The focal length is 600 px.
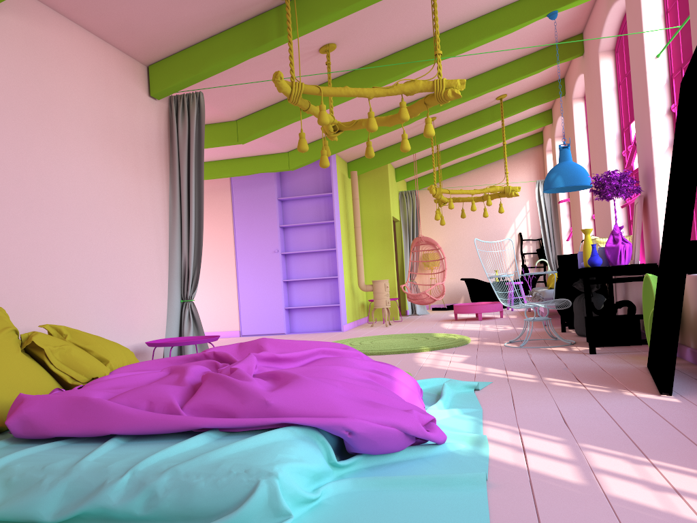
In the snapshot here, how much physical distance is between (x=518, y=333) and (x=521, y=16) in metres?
3.91

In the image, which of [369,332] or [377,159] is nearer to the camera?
[369,332]

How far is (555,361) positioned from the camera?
5391 mm

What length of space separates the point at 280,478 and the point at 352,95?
12.2 ft

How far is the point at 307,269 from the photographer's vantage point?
1049 centimetres

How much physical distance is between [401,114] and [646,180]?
257 cm

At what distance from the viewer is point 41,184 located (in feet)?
13.5

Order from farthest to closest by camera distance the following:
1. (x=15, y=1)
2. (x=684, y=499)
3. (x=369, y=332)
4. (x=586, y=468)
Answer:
(x=369, y=332) → (x=15, y=1) → (x=586, y=468) → (x=684, y=499)

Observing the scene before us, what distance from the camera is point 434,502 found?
2.22 m

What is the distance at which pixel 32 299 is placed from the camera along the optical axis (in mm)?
3955

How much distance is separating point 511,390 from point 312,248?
6603 mm

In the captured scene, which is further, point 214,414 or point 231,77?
point 231,77

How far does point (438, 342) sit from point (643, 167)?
112 inches

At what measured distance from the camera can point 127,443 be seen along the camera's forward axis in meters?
2.51

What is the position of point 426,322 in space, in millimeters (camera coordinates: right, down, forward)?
(1414, 979, 10952)

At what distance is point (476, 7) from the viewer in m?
6.62

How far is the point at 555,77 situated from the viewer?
1035 centimetres

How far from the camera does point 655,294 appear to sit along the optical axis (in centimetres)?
473

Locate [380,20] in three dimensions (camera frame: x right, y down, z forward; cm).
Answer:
(32, -253, 618)

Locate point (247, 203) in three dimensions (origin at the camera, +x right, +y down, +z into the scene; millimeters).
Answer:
(-1754, -1131, 10474)

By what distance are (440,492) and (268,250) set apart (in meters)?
8.33

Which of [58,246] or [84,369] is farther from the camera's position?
[58,246]

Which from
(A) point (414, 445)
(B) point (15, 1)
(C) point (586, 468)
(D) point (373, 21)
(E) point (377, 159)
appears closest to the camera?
(C) point (586, 468)
